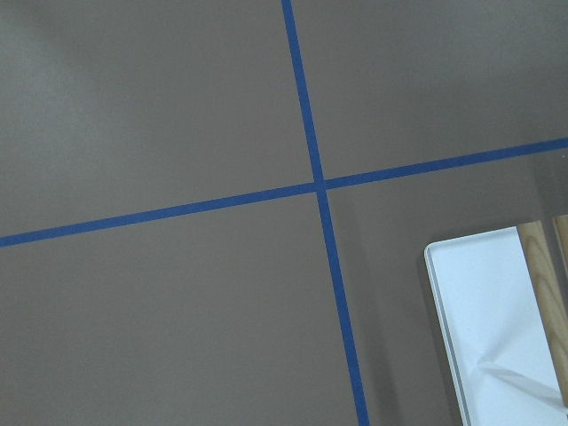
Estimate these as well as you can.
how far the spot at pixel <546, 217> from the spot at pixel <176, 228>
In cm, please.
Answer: About 36 centimeters, straight-line.
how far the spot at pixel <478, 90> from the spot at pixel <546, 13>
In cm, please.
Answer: About 11 centimeters, straight-line.
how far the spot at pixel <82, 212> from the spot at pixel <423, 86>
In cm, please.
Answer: About 37 centimeters, straight-line.
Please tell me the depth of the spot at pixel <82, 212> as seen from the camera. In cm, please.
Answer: It's about 42 centimeters away.
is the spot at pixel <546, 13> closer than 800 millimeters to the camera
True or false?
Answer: true
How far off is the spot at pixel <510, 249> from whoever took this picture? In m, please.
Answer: 0.39 meters.
